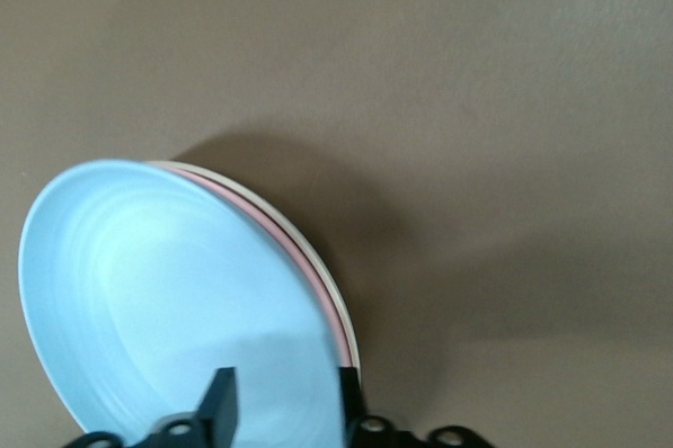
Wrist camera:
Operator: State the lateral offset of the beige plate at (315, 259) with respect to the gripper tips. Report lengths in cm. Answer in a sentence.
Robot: Measured sideways from the fingers, the position of the beige plate at (315, 259) is 1.1 centimetres to the right.
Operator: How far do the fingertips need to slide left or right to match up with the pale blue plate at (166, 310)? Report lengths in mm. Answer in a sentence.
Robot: Lining my fingers up with the pale blue plate at (166, 310) takes a sideways move of 70 millimetres to the left.
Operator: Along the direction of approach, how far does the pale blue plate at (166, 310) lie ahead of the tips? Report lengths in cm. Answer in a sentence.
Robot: Depth-wise, along the approach, the pale blue plate at (166, 310) lies in front of the fingers by 7.8 centimetres.
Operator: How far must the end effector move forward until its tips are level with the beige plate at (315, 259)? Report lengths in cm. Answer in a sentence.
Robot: Along where the gripper points, the separation between its tips and the beige plate at (315, 259) is 3.0 centimetres.
